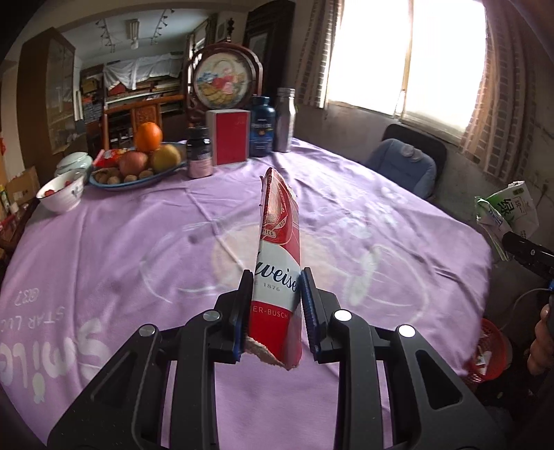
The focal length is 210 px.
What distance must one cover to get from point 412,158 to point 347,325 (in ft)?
3.84

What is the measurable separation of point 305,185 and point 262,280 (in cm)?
39.7

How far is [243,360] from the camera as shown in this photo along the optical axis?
0.534 ft

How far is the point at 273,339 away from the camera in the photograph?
0.08 metres

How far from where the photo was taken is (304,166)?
57.3 centimetres

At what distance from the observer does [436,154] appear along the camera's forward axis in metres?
0.86

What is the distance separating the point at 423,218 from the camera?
38.4cm

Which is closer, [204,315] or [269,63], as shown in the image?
[204,315]

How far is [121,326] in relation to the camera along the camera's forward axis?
162mm

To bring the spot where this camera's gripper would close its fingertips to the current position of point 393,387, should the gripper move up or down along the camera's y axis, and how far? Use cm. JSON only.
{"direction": "down", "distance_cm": 2.3}

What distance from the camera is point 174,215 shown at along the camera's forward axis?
1.104 feet

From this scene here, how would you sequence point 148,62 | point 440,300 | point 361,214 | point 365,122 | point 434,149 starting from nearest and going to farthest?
point 440,300
point 361,214
point 434,149
point 365,122
point 148,62

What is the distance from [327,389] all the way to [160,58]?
507.4 cm

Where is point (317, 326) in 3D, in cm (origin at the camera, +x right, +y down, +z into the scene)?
(1.5, 4.0, 7.4)

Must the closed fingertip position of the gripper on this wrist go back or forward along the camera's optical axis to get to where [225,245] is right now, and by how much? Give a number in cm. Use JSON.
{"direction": "forward", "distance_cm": 15.7}

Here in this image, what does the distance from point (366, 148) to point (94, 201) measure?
143.7 cm

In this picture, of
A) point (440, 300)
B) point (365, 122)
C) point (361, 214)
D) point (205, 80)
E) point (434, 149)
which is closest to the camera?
point (440, 300)

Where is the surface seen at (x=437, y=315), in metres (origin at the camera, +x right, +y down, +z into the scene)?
(0.209, 0.121, 0.201)

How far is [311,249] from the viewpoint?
0.981 feet

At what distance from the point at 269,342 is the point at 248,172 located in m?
0.46

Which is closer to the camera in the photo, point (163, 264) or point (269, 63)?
point (163, 264)

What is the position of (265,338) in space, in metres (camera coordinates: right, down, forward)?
(-0.005, 0.050, 0.083)

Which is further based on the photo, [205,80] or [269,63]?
[269,63]

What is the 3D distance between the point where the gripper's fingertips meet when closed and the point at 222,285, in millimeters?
126

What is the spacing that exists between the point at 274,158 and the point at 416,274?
47.7 cm

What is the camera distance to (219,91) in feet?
1.79

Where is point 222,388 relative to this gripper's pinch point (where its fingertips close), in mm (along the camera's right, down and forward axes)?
(-46, 107, 7)
